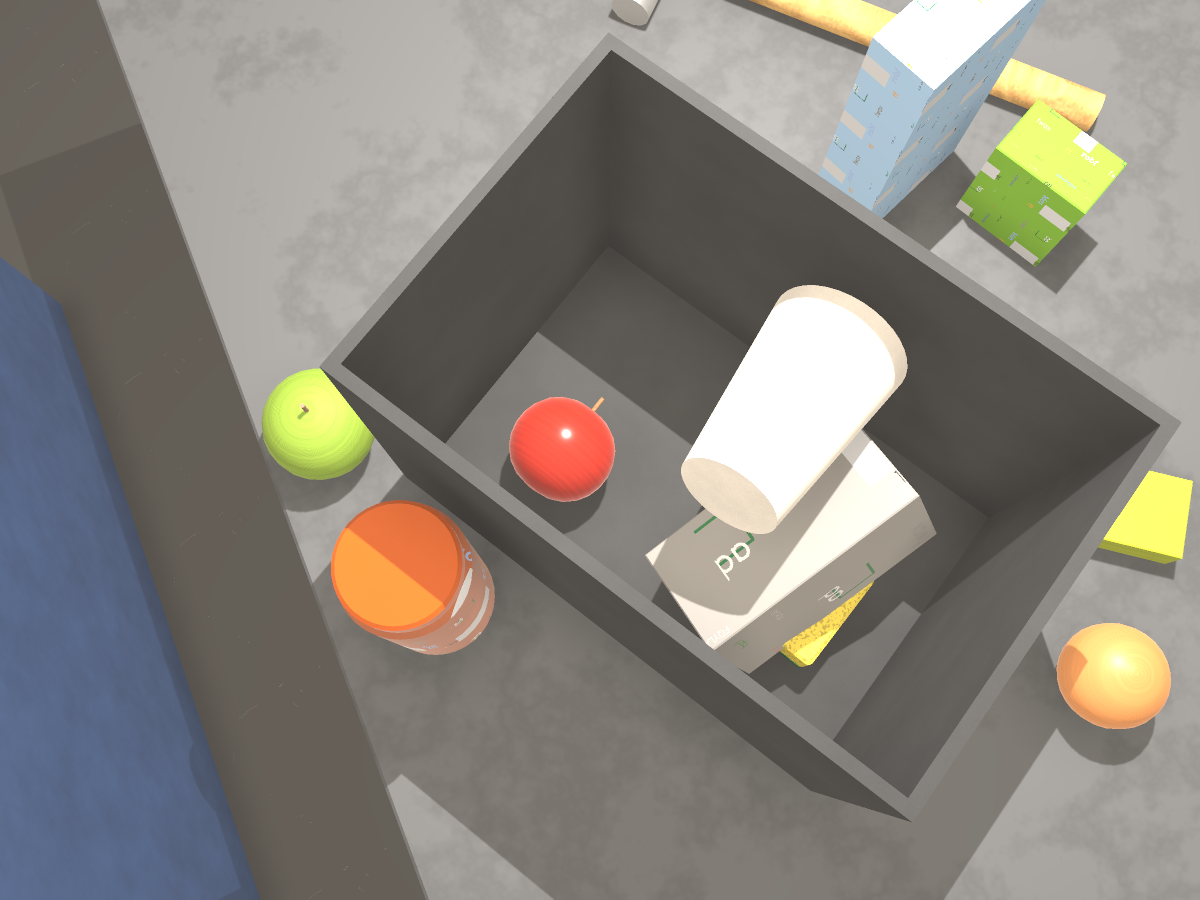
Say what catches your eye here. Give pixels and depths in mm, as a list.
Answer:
- box [1039, 182]: 658 mm

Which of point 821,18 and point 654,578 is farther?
point 821,18

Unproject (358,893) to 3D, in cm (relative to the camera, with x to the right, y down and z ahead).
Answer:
(-25.5, 46.7, 120.6)

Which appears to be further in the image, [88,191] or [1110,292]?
[88,191]

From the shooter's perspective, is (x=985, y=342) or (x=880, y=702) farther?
(x=880, y=702)

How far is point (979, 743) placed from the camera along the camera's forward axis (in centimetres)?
65.8

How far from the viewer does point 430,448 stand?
0.47m

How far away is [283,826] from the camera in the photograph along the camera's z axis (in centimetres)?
122.2

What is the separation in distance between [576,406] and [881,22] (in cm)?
33.1

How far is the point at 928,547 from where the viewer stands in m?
0.68

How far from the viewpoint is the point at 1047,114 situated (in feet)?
2.18

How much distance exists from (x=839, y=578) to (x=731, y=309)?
17.7 centimetres

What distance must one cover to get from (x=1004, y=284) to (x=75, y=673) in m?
0.81

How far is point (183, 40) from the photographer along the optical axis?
2.511 ft

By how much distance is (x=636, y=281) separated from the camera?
722mm

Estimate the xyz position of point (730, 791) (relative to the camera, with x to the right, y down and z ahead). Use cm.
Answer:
(7.4, 19.5, 65.2)

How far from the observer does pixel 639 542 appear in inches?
26.88

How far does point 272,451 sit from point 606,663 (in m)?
0.23
